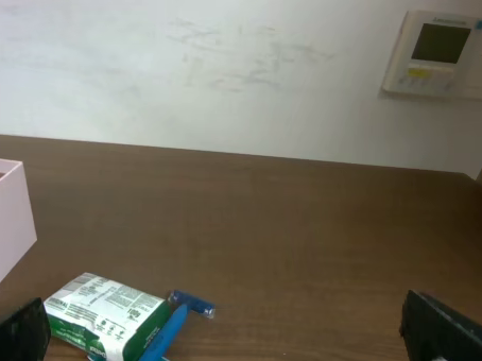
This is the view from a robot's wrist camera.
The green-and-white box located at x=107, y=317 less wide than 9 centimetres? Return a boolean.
True
